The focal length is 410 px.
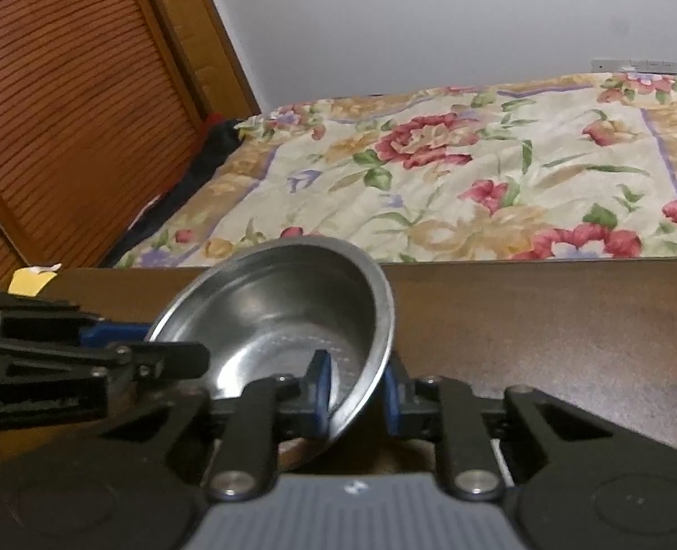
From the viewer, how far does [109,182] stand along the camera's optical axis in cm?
93.1

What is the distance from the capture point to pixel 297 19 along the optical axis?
1731 mm

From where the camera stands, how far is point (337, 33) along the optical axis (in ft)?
5.628

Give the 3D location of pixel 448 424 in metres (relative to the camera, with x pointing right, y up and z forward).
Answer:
(0.021, -0.029, 0.076)

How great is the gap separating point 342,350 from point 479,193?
61.3 centimetres

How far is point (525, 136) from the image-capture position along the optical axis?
2.607ft

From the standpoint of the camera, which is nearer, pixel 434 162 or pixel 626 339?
pixel 626 339

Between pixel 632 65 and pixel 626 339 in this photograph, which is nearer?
pixel 626 339

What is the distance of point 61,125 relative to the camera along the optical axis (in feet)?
2.570

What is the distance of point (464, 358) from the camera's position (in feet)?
0.559

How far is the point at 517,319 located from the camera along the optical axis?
17.3cm

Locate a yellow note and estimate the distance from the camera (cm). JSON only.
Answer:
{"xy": [33, 280], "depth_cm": 63.8}

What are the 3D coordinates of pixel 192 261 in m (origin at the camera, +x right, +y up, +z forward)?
(-0.300, 0.027, 0.820)

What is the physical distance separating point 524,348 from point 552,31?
1762 mm

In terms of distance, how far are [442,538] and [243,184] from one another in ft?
3.381

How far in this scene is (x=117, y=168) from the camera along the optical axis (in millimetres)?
949

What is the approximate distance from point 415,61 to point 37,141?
5.123 feet

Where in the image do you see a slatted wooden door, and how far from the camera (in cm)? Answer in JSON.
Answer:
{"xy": [30, 81], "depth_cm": 68.2}

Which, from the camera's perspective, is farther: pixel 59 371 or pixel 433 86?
pixel 433 86
